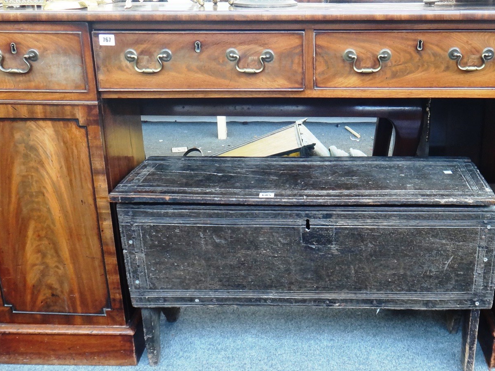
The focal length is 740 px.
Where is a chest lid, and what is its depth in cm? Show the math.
Position in the image: (306, 181)
Edge pixels: (122, 181), (487, 185)
Size in pixels = sqrt((487 - 122)^2 + (185 - 181)^2) = 365 px
Physical size: about 81.8 cm
Distance = focal length * physical size / size in pixels = 740 * 81.8 / 365 = 165.8 cm
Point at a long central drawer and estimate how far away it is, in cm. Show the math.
Position in the image: (199, 61)
Edge pixels: (95, 57), (302, 61)
Size in pixels = sqrt((302 - 95)^2 + (61 - 57)^2) = 207 px
Physical size: about 43.6 cm
Distance = focal length * physical size / size in pixels = 740 * 43.6 / 207 = 155.9 cm
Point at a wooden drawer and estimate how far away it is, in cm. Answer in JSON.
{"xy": [419, 61], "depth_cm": 156.0}
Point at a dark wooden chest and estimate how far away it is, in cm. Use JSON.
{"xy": [310, 232], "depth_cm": 161.0}
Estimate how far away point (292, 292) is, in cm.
167.1
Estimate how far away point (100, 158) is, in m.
1.631
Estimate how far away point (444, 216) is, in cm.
157.8
